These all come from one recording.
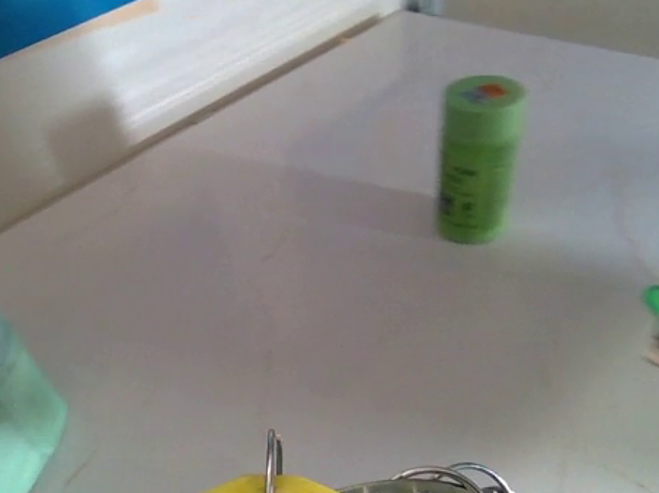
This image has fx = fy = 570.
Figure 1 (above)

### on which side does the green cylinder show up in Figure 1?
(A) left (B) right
(B) right

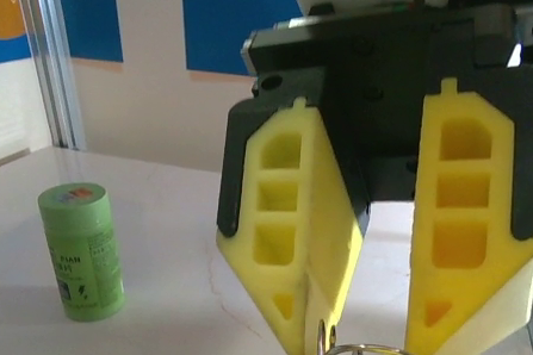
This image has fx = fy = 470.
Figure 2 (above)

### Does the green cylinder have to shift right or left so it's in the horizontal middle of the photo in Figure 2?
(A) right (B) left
(A) right

